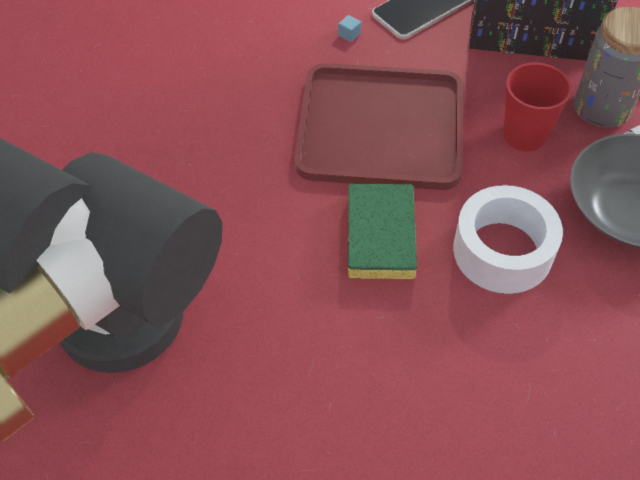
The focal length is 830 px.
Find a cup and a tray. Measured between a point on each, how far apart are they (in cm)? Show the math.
Cup: pixel (537, 92), depth ≈ 98.9 cm
Tray: pixel (381, 126), depth ≈ 102.1 cm
Gap in the image plane ≈ 18.7 cm
Depth gap = 102.1 − 98.9 = 3.2 cm
Distance = √(gap in the image plane² + depth gap²) = √(18.7² + 3.2²) = 19.0 cm
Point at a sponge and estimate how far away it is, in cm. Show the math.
Position in the image: (381, 231)
Opposite edges: (348, 231), (415, 231)
Size in the image = 415 − 348 = 67 px
Actual size ≈ 7.3 cm
Depth = focal length × actual size / size in the image = 830 × 7.3 / 67 = 90.4 cm
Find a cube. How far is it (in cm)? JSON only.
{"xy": [349, 28], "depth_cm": 109.3}
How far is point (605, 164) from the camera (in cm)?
96.5
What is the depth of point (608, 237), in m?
0.898
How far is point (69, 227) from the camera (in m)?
0.616
